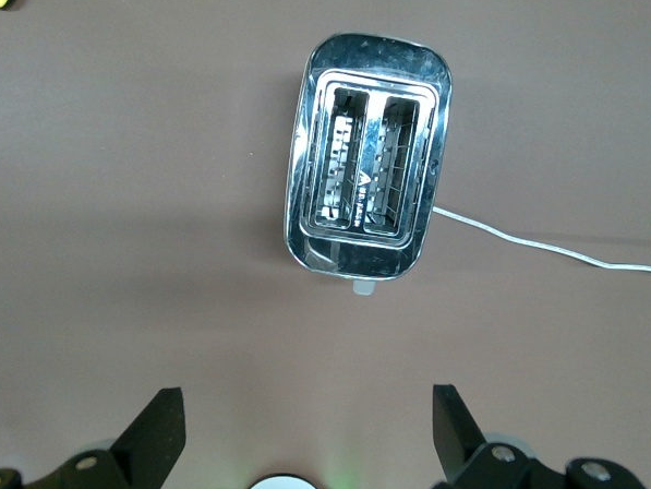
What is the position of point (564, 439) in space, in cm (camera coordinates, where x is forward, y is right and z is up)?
(69.3, 40.0, -32.6)

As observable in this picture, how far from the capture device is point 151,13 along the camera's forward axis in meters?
0.566

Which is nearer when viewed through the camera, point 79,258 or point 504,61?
point 504,61

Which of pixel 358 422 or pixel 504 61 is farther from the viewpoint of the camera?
pixel 358 422

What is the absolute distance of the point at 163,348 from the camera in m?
0.660

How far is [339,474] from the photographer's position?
706 millimetres

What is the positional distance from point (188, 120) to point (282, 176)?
0.153m

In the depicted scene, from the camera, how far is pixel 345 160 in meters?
0.551

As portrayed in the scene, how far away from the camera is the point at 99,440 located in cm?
69.1

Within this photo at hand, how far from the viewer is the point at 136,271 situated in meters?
0.636

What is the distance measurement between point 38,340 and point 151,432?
0.668 m

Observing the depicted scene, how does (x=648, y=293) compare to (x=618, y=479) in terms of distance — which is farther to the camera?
(x=648, y=293)

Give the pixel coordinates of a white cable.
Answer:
(552,249)

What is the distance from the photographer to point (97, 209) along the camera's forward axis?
0.618 meters

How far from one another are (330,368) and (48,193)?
1.613 ft

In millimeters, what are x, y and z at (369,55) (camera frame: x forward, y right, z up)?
(406, 42, 184)

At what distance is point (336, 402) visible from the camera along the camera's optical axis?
0.679 meters

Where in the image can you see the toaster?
(366, 200)

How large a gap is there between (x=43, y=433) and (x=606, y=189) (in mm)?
958
